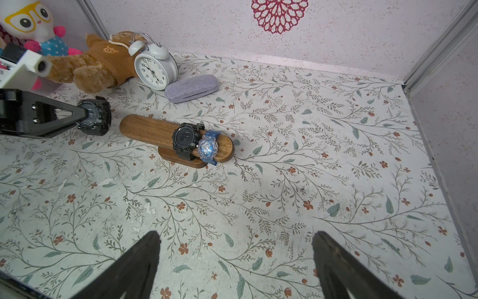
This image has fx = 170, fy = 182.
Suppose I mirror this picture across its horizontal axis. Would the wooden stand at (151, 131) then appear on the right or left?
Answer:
left
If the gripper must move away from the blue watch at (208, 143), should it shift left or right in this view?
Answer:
right
